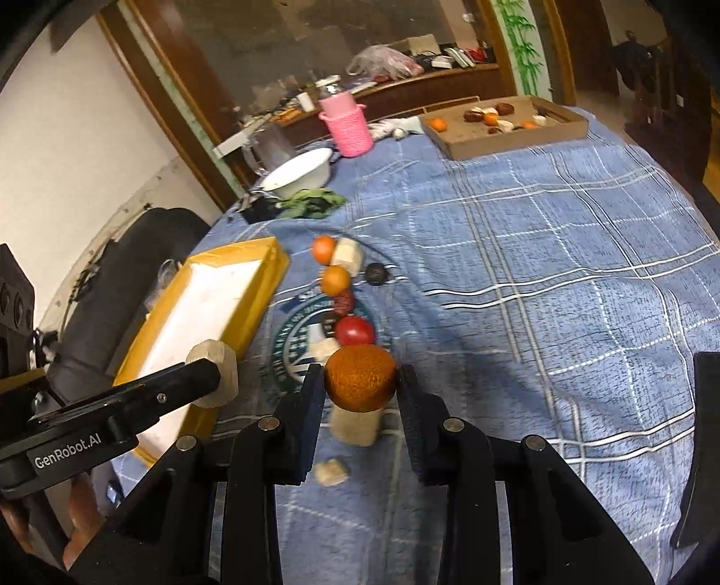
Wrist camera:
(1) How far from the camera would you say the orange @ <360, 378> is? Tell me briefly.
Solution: About 4.4 inches from the camera.
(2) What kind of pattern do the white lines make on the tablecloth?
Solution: A plaid or grid pattern
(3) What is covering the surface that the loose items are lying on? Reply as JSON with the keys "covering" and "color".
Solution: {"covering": "cloth", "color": "blue"}
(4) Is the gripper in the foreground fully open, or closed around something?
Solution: Closed around something
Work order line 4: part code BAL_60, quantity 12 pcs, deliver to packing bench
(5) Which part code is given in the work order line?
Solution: BAL_60
